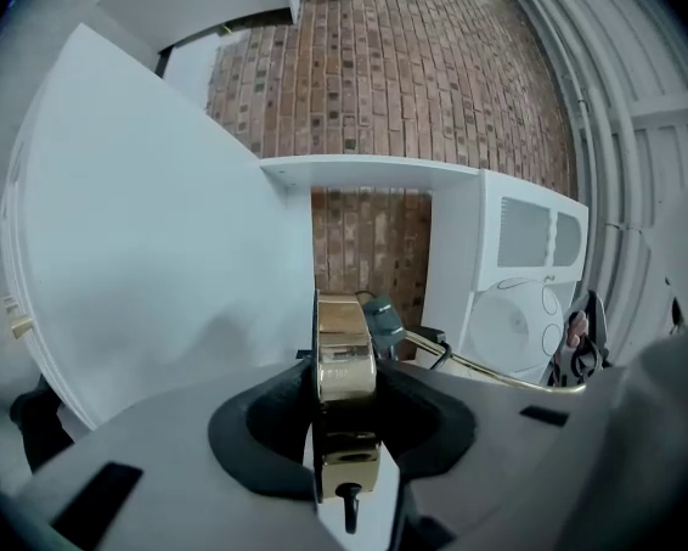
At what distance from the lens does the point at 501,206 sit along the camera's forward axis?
36.0 centimetres

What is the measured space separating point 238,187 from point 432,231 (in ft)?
1.980

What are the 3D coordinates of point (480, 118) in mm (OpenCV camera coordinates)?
(621, -700, 553)

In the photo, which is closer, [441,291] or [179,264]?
[179,264]

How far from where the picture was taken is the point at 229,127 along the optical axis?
1.741 feet

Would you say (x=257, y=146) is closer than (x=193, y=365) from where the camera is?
No

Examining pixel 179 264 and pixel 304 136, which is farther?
pixel 304 136

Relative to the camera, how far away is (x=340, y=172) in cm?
41.0

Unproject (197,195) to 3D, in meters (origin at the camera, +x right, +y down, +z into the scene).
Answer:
(-0.175, -0.095, 0.174)

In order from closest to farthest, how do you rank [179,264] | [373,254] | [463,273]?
[179,264] → [463,273] → [373,254]

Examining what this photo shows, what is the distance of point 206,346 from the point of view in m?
0.195

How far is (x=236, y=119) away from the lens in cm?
52.5

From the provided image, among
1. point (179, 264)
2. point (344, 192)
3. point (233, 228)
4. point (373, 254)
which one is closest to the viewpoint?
point (179, 264)

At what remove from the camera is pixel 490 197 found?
0.350 m

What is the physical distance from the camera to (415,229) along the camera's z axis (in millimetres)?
682

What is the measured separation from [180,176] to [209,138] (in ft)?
0.265

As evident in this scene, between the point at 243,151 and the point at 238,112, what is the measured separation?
551 mm

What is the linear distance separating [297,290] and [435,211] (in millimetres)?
557

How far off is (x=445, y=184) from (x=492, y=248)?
232mm

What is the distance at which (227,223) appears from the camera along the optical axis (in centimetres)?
24.7

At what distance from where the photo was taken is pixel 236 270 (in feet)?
0.912

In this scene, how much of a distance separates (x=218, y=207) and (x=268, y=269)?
0.213 metres

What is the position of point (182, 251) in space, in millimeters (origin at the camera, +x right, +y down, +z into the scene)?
(-174, -25, 160)
